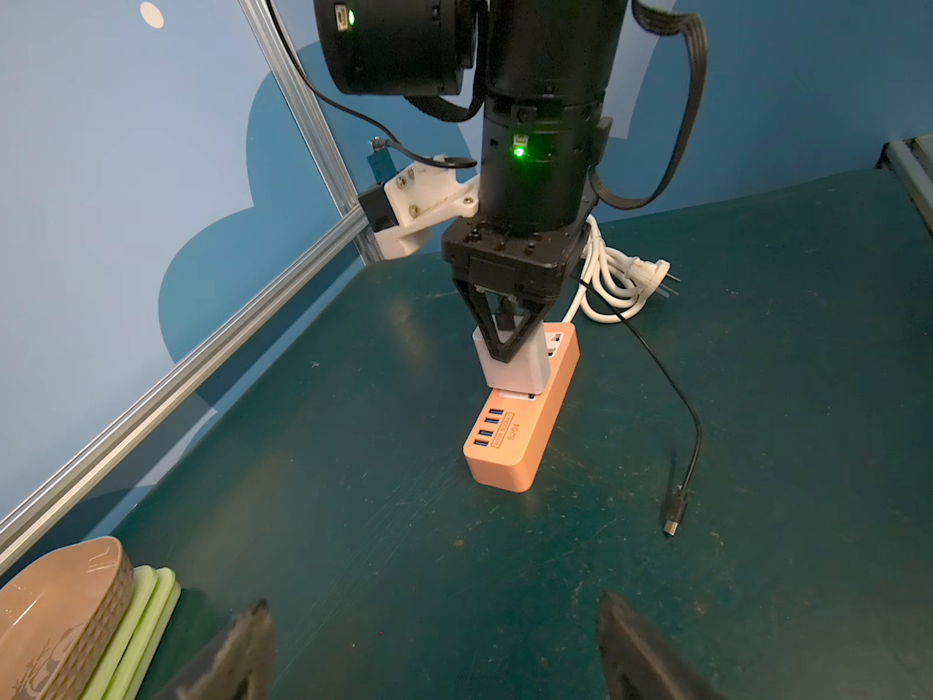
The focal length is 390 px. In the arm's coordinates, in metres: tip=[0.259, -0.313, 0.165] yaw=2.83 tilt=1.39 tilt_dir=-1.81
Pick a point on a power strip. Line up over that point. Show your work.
Power strip: at (507, 441)
Going straight down, the gripper lands: below the picture
Offset right in the picture: about 0.011 m
Offset up in the picture: about 0.153 m
Picture right, in the arm's axes = (cos(yaw), sin(yaw)) = (cos(2.83), sin(2.83)) = (-0.952, 0.307)
Picture up, in the arm's axes = (-sin(yaw), cos(yaw)) = (-0.307, -0.952)
Move = offset right * picture right + offset up * picture up = 0.011 * (-0.952, 0.307) + 0.153 * (-0.307, -0.952) = (-0.057, -0.142) m
Goal = tip + move = (0.259, -0.313) + (-0.057, -0.142) = (0.202, -0.455) m
Length of the move = sqrt((-0.057)^2 + (-0.142)^2) = 0.153 m
Lined up before the move (within 0.02 m)? 0.153 >= 0.02, so no
